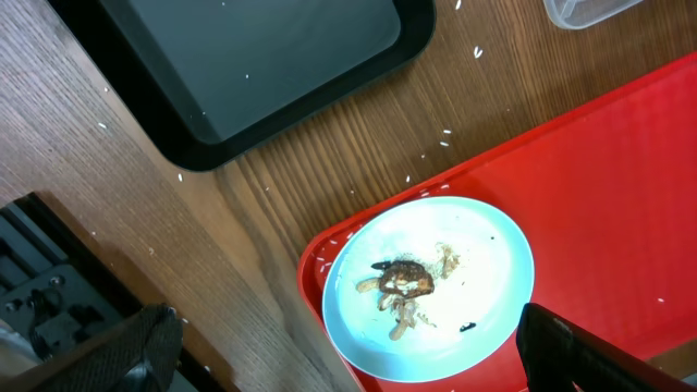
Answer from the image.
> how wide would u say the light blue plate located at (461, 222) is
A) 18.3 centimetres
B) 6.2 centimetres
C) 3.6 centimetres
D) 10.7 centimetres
A) 18.3 centimetres
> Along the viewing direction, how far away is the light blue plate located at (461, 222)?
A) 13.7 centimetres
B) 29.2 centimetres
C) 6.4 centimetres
B) 29.2 centimetres
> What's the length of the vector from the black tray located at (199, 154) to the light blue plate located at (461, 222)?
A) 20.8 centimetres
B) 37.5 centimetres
A) 20.8 centimetres
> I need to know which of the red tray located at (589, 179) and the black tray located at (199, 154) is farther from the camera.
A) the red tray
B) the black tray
A) the red tray
